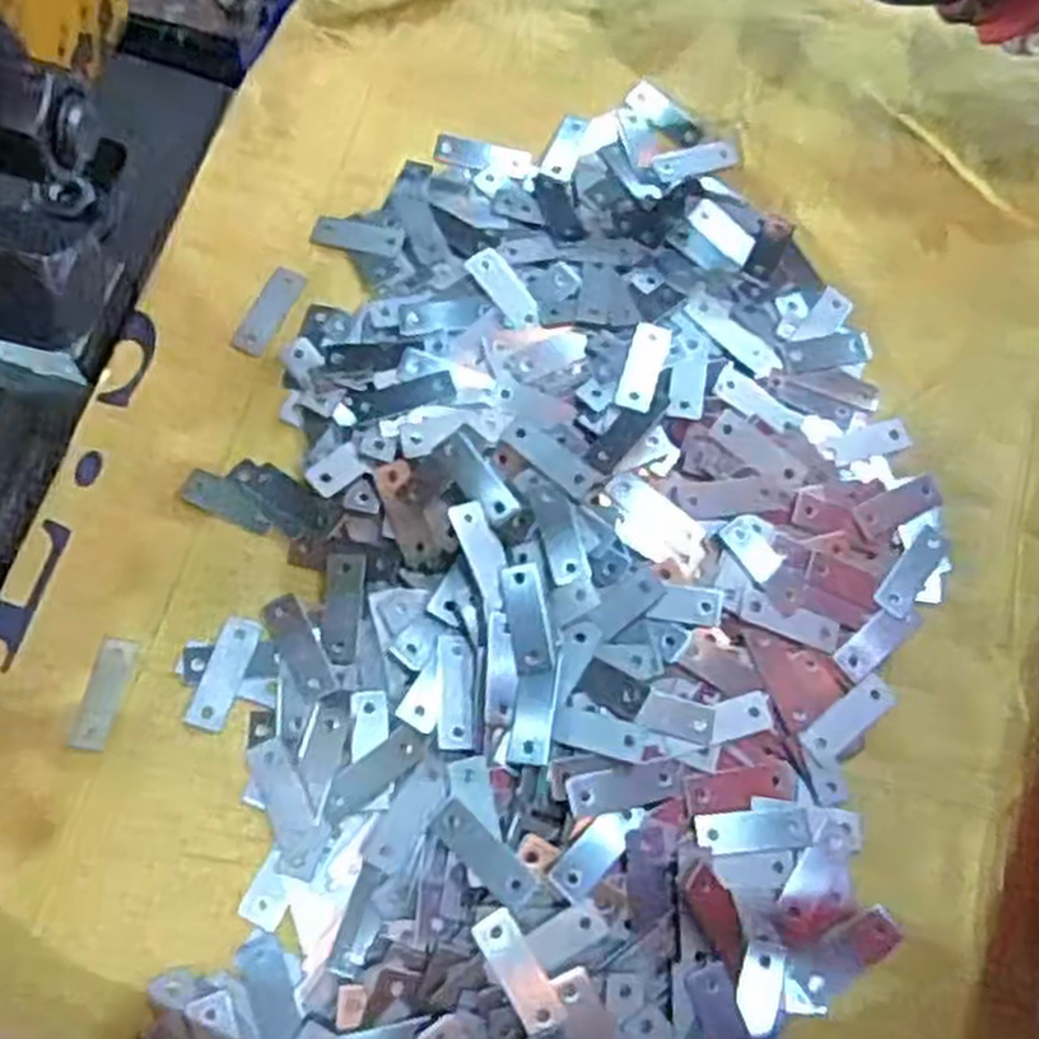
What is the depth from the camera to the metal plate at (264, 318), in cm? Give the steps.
Opposite edges: (295, 271), (242, 352)
Physical span across the line of sight ≈ 3.5 cm
Apparent span = √((295 - 242)² + (352 - 271)²) = 97 px
Focal length ≈ 1000 px
Depth = focal length × physical span / apparent span = 1000 × 3.5 / 97 = 36.1 cm
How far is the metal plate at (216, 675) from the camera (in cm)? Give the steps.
Opposite edges: (247, 620), (199, 729)
Physical span across the line of sight ≈ 3.8 cm
Apparent span = √((247 - 199)² + (729 - 620)²) = 119 px
Depth = focal length × physical span / apparent span = 1000 × 3.8 / 119 = 31.9 cm
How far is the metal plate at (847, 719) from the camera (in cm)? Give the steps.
Opposite edges: (812, 756), (887, 684)
Physical span across the line of sight ≈ 3.3 cm
Apparent span = √((887 - 812)² + (756 - 684)²) = 104 px
Depth = focal length × physical span / apparent span = 1000 × 3.3 / 104 = 31.7 cm
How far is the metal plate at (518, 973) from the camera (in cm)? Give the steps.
Opposite edges: (484, 916), (552, 1031)
Physical span across the line of sight ≈ 3.7 cm
Apparent span = √((552 - 484)² + (1031 - 916)²) = 134 px
Depth = focal length × physical span / apparent span = 1000 × 3.7 / 134 = 27.6 cm
